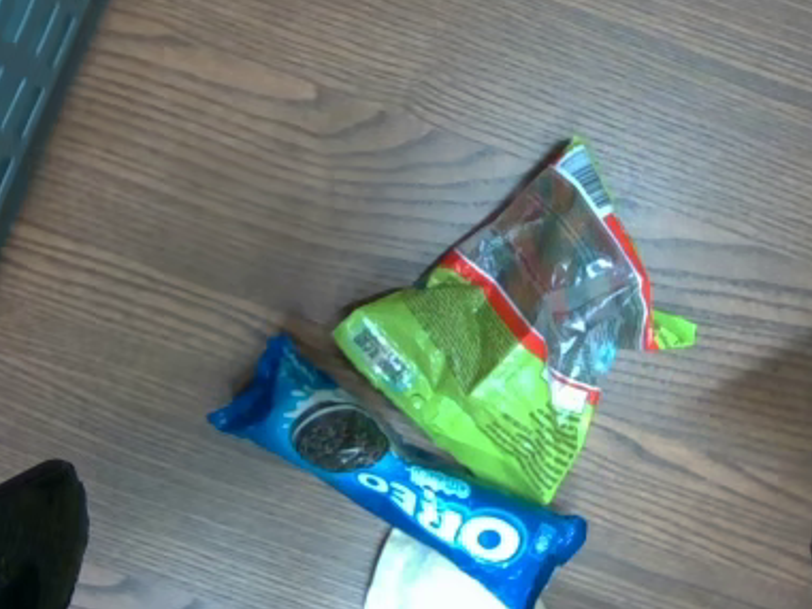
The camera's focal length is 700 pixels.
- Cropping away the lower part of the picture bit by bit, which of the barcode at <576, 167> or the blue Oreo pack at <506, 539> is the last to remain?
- The barcode.
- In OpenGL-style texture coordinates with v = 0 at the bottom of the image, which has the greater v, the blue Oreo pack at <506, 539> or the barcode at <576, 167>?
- The barcode.
